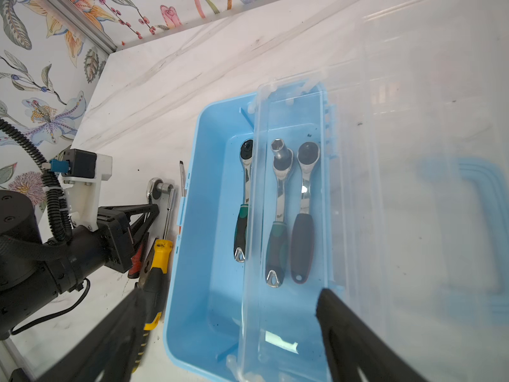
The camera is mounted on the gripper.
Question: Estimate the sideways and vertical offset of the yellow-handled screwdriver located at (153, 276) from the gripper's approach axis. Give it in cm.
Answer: 10.2 centimetres left, 15.5 centimetres down.

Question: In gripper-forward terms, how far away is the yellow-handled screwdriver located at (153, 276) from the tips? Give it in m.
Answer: About 0.147 metres.

